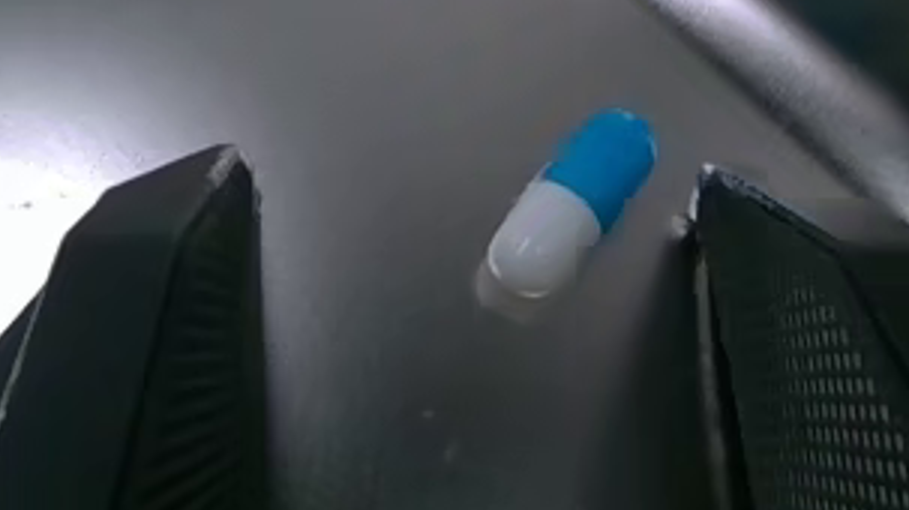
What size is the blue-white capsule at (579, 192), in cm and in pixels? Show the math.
Physical size ≈ 2.1 cm
Edges: (496, 302), (636, 118)
Apparent size = √((636 − 496)² + (302 − 118)²) = 231 px
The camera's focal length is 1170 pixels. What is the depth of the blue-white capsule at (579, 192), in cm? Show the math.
Depth = focal length × physical size / apparent size = 1170 × 2.1 / 231 = 10.6 cm
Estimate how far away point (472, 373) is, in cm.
9.8
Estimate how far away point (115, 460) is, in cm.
6.2
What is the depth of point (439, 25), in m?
0.12
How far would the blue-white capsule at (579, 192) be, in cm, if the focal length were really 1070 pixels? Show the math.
Depth = focal length × physical size / apparent size = 1070 × 2.1 / 231 = 9.7 cm
